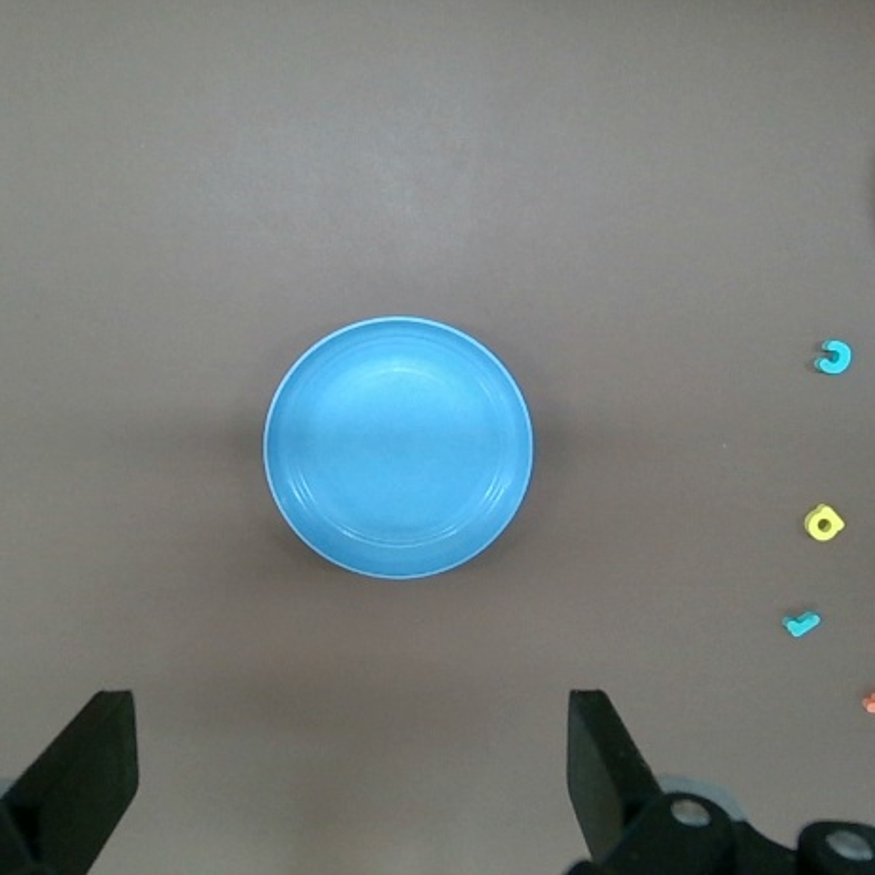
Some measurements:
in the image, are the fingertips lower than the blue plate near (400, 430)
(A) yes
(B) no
A
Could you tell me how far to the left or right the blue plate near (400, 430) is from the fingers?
10 mm right
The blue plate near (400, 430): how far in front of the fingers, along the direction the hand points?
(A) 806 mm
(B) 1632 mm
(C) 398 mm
C
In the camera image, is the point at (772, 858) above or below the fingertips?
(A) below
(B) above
A
